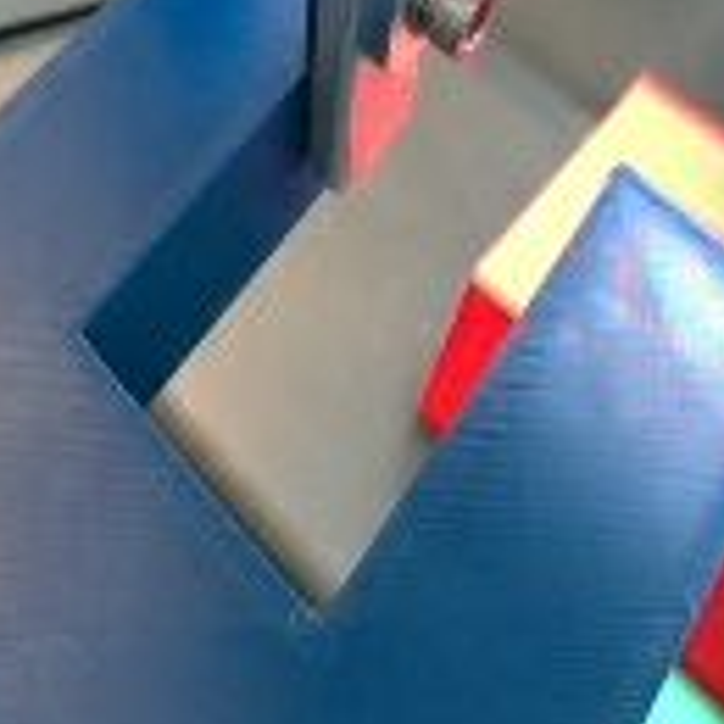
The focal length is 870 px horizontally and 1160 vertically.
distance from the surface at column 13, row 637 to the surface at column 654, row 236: 96mm
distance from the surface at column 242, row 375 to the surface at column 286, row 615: 211mm
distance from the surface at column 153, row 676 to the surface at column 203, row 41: 74mm
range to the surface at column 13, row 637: 99mm
